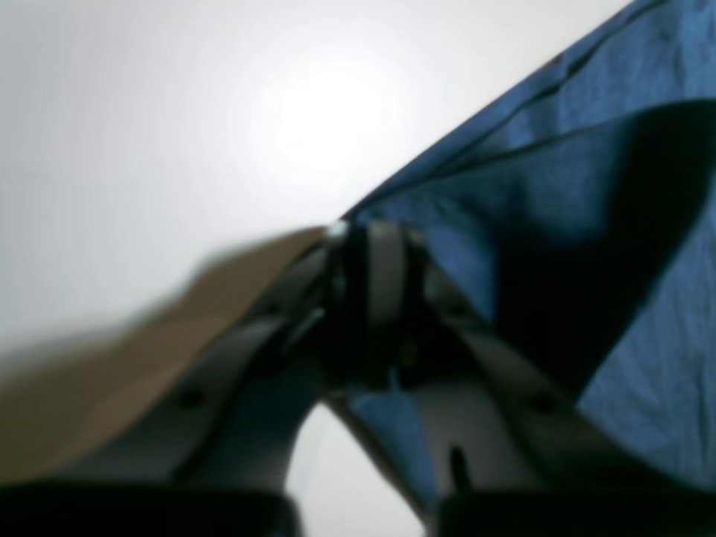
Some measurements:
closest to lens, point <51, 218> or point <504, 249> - point <51, 218>
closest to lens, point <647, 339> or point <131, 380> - point <131, 380>
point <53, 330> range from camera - 8.4 cm
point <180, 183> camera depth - 9.3 cm
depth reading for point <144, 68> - 8.7 cm
